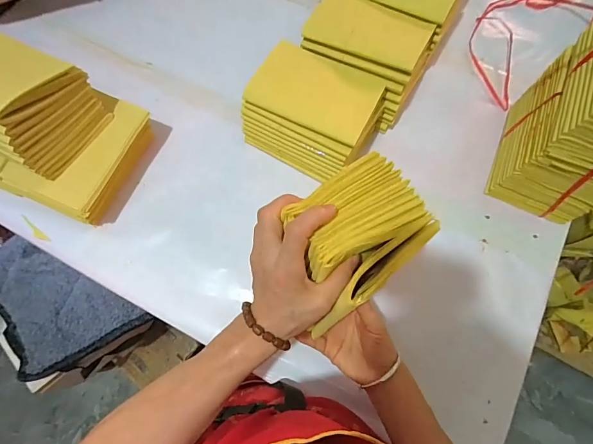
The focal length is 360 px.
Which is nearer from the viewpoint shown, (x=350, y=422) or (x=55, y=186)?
(x=350, y=422)

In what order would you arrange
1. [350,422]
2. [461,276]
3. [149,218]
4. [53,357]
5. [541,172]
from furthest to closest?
[53,357], [149,218], [461,276], [541,172], [350,422]

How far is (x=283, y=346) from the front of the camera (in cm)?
31.0

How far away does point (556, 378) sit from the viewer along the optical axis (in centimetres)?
127.3

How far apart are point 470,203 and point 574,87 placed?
0.609 ft

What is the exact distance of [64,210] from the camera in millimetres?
455

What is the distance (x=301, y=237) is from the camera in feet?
0.903

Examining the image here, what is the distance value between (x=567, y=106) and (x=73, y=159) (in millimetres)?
599

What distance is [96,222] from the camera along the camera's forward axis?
0.512 meters

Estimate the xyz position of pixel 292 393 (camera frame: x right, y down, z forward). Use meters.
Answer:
(-0.004, 0.194, 0.408)

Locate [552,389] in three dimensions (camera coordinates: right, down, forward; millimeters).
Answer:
(908, 592, 1280)

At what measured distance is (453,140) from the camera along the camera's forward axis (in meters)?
0.577

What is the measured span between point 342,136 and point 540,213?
32.1 cm

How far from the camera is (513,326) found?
475 mm

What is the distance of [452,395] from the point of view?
0.452 meters

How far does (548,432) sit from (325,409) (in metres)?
1.274

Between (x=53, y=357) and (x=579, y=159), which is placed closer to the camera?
(x=579, y=159)

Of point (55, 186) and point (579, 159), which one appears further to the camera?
point (55, 186)

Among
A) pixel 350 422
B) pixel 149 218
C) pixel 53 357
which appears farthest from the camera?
pixel 53 357

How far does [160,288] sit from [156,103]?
29.7 centimetres

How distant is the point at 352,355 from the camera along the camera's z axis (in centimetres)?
41.0

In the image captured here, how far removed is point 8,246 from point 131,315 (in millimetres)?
270

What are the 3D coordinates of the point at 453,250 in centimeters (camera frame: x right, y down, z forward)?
(22.2, 4.0, 51.1)
